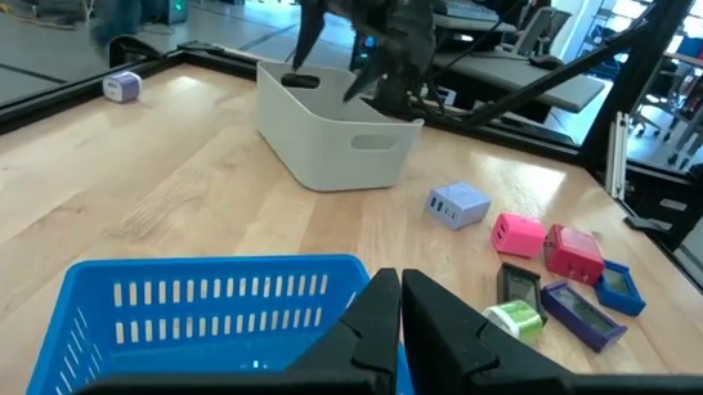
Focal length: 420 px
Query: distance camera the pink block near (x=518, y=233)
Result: roughly 40.7 centimetres
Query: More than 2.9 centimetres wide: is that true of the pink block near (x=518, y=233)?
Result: yes
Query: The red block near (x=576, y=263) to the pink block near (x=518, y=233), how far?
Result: roughly 6.2 centimetres
